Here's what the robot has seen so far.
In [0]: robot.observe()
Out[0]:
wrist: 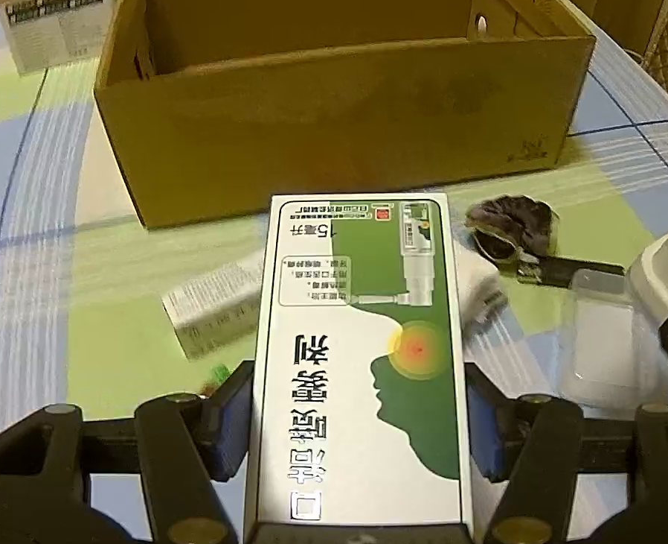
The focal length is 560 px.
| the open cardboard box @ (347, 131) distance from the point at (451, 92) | 8cm |
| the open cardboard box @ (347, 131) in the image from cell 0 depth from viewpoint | 37cm |
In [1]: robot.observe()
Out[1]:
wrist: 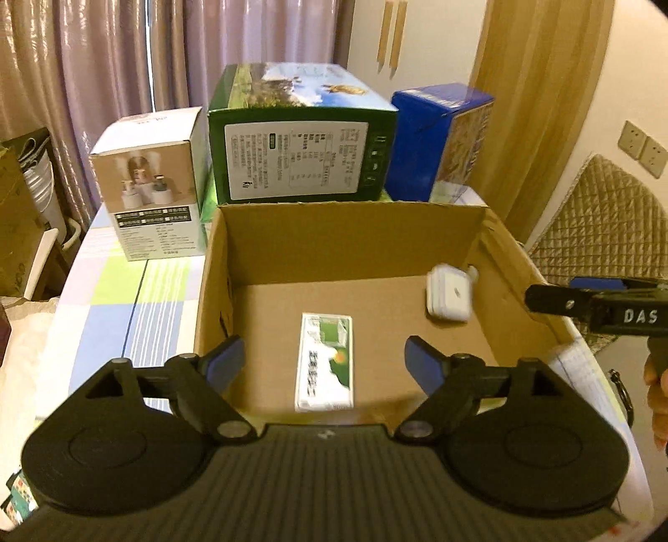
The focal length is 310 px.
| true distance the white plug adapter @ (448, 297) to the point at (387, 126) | 22cm |
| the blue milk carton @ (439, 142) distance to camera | 37cm |
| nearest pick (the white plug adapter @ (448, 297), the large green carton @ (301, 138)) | the large green carton |
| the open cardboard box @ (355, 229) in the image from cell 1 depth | 36cm |
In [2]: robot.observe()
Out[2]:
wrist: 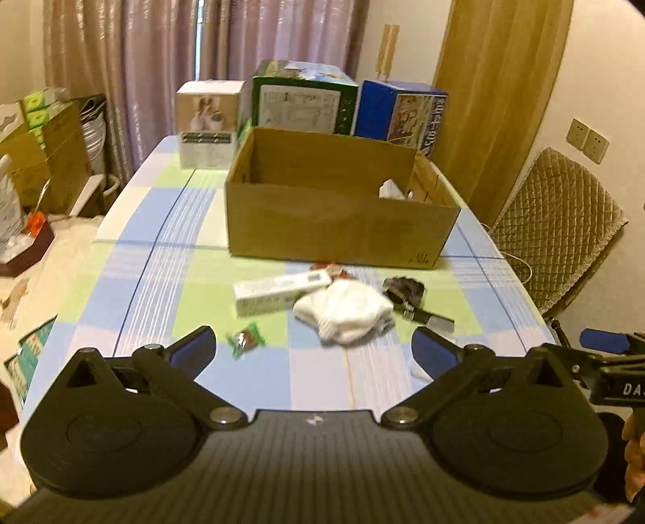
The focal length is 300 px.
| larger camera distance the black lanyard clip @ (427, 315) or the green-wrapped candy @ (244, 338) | the black lanyard clip |
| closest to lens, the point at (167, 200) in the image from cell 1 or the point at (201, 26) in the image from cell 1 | the point at (167, 200) in the image from cell 1 |
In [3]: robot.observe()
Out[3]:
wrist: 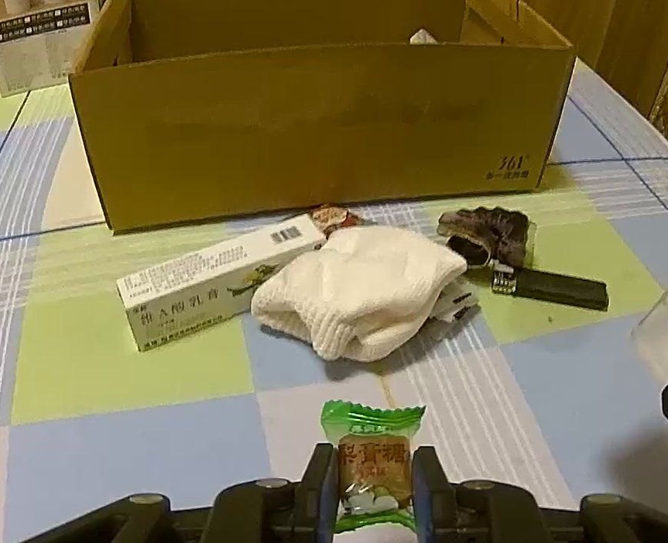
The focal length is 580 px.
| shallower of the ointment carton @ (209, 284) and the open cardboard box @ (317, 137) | the ointment carton |
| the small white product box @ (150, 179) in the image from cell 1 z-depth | 33cm |
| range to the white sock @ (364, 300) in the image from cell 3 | 30cm |
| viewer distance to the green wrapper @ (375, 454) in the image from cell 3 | 15cm |
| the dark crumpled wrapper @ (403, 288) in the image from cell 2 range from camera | 41cm |
